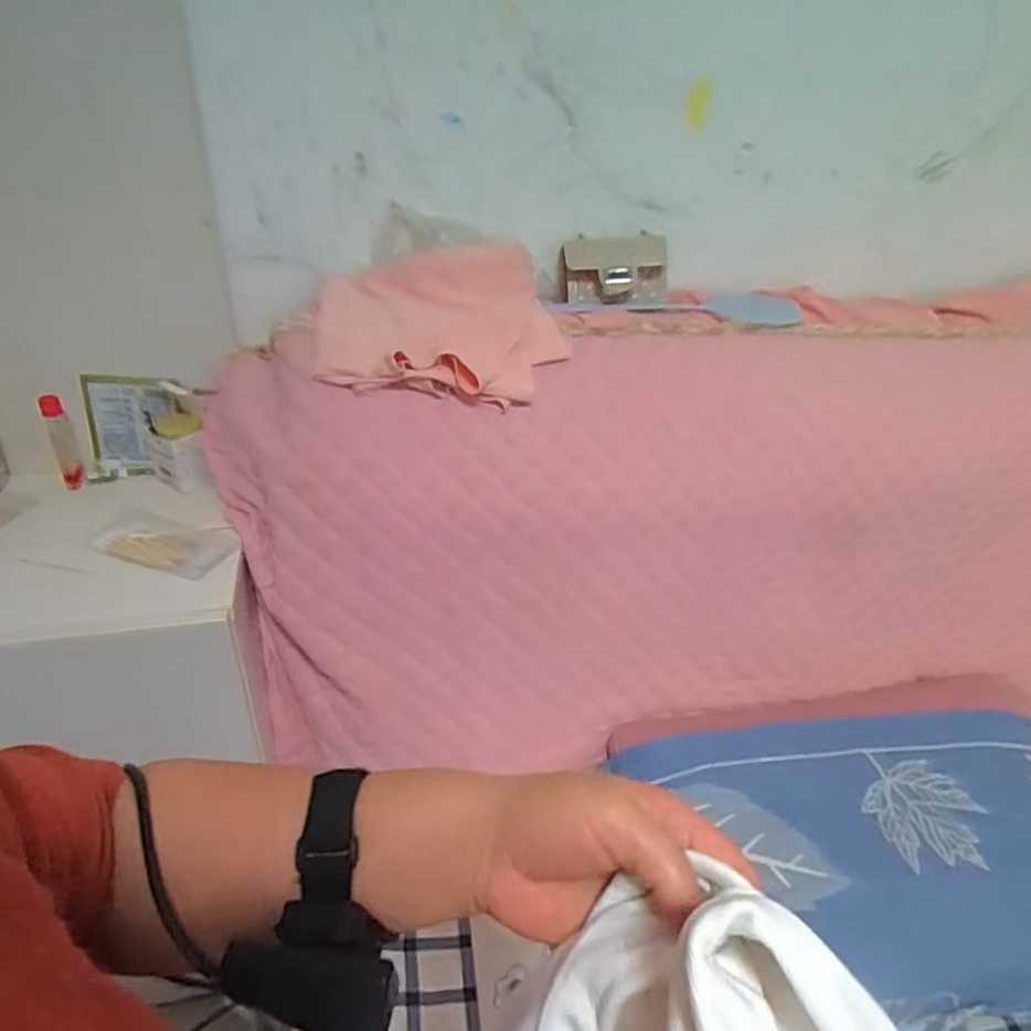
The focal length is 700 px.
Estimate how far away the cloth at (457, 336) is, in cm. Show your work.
Opposite edges: (314, 348), (570, 348)
Real size ≈ 29.1 cm
Size in the image = 570 - 314 = 256 px
Depth = focal length · real size / size in the image = 700 · 29.1 / 256 = 79.6 cm
